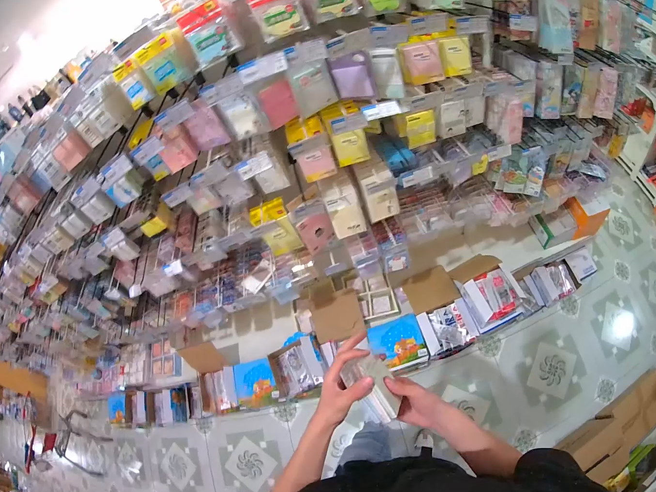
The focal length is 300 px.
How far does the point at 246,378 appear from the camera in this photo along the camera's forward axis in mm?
1383

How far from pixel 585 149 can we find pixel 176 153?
1.512m

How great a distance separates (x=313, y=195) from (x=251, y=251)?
0.455 metres

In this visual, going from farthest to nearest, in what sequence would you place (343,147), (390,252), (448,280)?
(448,280) > (390,252) > (343,147)

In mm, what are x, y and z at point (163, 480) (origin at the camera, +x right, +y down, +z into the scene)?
(-1171, 1597, 1333)

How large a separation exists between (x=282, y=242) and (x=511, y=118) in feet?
2.669

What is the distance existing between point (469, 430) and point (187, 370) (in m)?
1.605

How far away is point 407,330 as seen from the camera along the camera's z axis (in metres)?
1.301

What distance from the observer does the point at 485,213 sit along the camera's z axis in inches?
42.66

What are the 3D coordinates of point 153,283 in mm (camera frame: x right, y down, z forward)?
(-701, 139, 1034)

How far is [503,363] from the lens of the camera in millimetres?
1264

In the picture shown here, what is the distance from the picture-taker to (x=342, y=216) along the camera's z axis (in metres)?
0.856

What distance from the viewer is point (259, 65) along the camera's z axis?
45.3 centimetres

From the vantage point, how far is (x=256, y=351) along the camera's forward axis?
5.075 ft

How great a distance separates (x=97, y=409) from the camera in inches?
64.37

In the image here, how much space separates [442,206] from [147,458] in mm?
2480

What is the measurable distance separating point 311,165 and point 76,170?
697 mm

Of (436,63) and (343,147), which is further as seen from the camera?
(343,147)

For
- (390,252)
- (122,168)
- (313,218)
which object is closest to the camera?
(122,168)

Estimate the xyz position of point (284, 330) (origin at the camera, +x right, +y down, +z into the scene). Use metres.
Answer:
(-0.245, 0.473, 1.615)

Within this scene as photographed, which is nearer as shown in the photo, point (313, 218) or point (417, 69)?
point (417, 69)

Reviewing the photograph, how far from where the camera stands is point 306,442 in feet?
1.303
